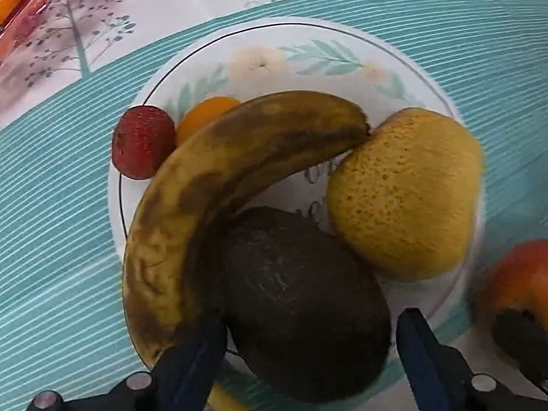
In the camera image, which one lacks the other on its left side: the spotted banana or the yellow pear?
Answer:
The spotted banana
If the gripper drifted off the strawberry near [142, 141] and ended up over the dark avocado, which way did it drift, right or left?
Answer:
Right
To touch the yellow pear and then the strawberry near [142, 141], should the gripper travel to the right or left?
Answer:
Left
